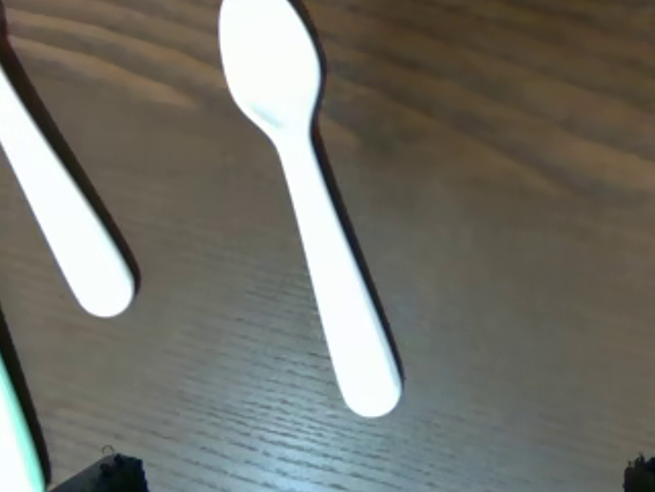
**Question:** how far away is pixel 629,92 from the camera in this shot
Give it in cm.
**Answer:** Looks like 23.0cm.

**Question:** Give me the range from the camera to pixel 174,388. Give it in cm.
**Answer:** The camera is 25.6cm from pixel 174,388.

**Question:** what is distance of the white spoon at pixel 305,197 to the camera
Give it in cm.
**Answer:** Close to 24.1cm.

